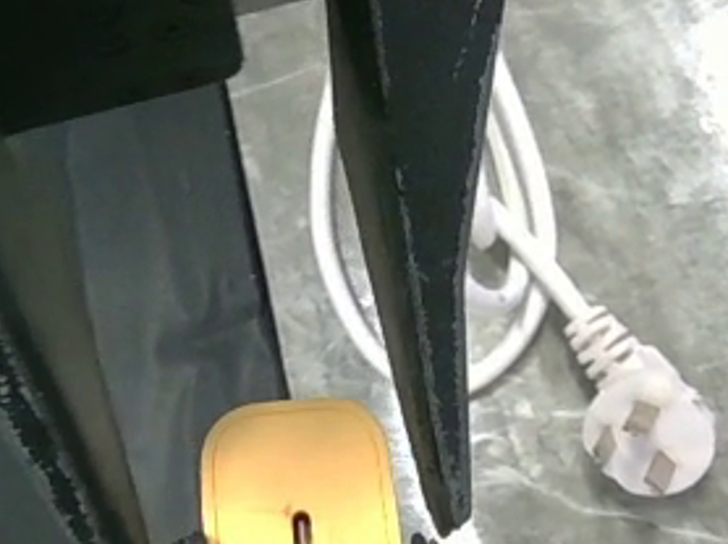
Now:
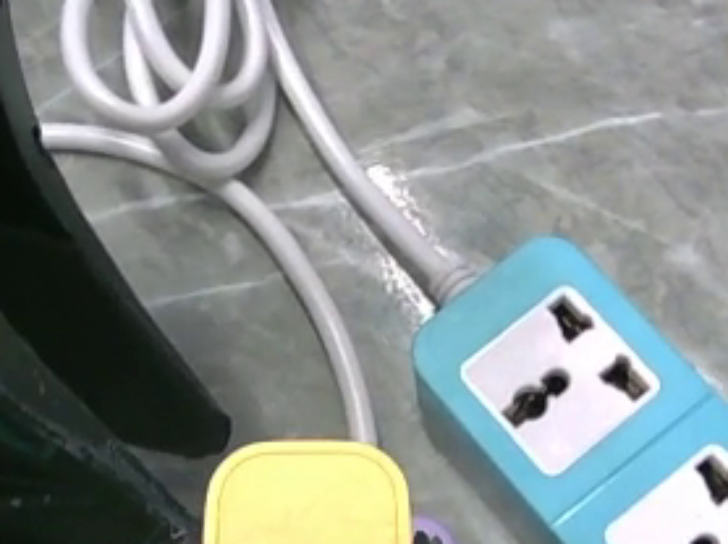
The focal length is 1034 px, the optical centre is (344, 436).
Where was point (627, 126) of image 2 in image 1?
out of view
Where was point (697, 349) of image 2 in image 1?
out of view
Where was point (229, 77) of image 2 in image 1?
out of view
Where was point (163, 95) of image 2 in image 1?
out of view
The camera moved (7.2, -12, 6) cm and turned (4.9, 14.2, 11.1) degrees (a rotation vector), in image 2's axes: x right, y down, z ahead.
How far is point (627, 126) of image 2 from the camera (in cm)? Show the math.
Match in image 1: out of view, so can't triangulate
Depth ≈ 28.0 cm
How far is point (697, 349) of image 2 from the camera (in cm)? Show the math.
Match in image 1: out of view, so can't triangulate
Depth ≈ 26.4 cm
